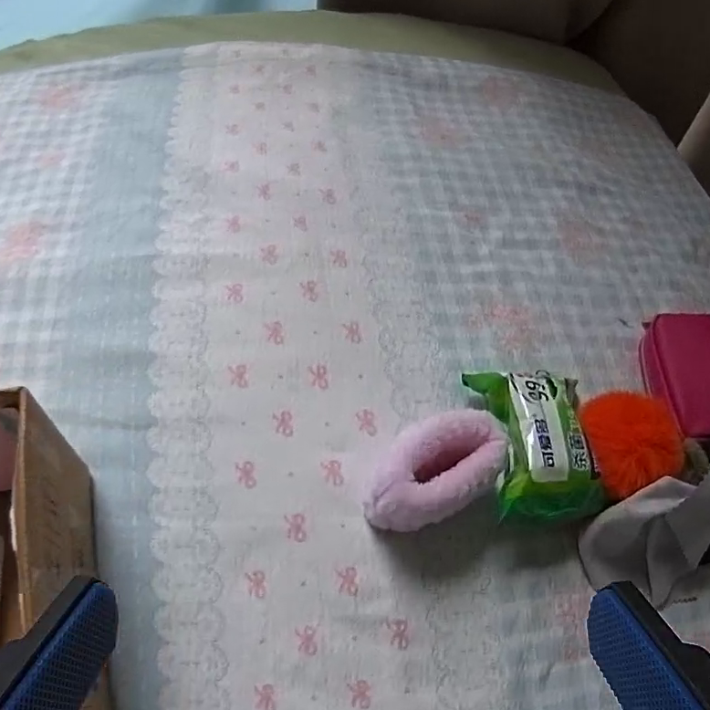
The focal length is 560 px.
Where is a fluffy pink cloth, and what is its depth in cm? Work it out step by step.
Pixel: (443, 460)
Edge pixels: (412, 424), (453, 513)
Size in the image = sqrt((453 - 412)^2 + (513 - 424)^2) = 98 px
Actual size: about 4.8 cm
Depth = focal length * actual size / size in the image = 560 * 4.8 / 98 = 27.4 cm
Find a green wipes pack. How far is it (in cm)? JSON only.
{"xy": [549, 480], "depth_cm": 27.3}
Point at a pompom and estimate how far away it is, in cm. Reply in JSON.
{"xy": [631, 431], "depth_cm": 28.6}
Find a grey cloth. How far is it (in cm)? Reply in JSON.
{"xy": [656, 534], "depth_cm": 27.7}
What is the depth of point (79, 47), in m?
0.47
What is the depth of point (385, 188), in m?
0.41
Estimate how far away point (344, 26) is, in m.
0.53
